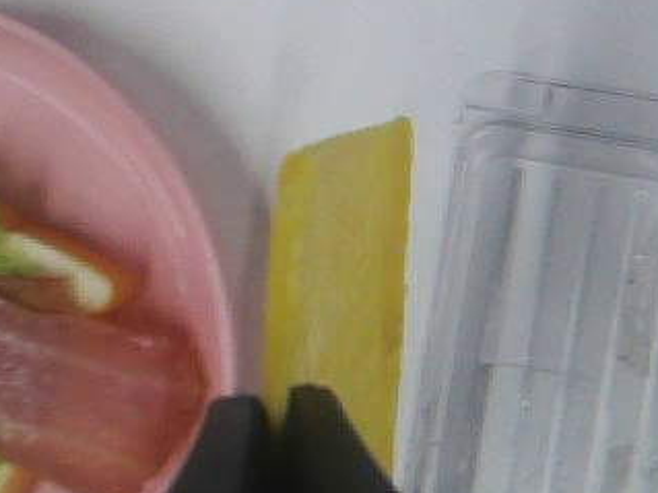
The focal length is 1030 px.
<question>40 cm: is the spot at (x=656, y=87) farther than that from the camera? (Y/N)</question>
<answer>N</answer>
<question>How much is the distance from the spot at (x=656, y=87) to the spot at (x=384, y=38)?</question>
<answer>approx 7.6 cm</answer>
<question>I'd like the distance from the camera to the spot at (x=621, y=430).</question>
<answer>29.6 cm.</answer>
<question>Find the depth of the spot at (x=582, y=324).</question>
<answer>It's about 29.6 cm away.</answer>
